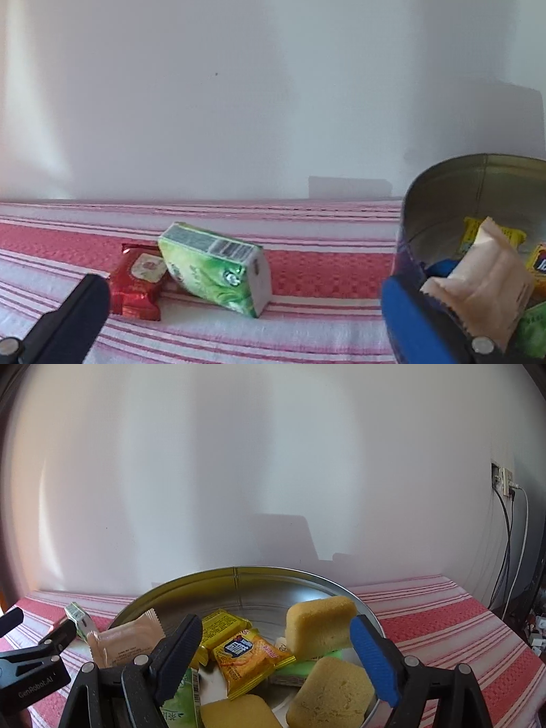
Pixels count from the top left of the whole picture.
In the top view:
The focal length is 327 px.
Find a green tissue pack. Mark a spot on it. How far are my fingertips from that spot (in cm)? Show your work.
Where the fingertips would meet: pixel (244, 267), depth ~ 13.1 cm
Green tissue pack: pixel (217, 275), depth ~ 19.7 cm
Ahead = object depth - fingertip depth = 19.7 - 13.1 = 6.6 cm
Right of the fingertips ~ -1.7 cm
Down from the fingertips ~ 2.3 cm
Straight-line distance = sqrt(ahead**2 + right**2 + down**2) = sqrt(6.6**2 + (-1.7)**2 + 2.3**2) = 7.2 cm
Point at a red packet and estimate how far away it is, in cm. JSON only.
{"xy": [138, 289], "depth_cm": 21.1}
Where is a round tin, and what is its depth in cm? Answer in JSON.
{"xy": [430, 193], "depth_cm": 23.2}
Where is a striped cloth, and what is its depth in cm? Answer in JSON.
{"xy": [201, 363], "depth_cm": 17.9}
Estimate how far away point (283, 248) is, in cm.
27.7
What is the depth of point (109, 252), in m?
0.295
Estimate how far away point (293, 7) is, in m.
0.264
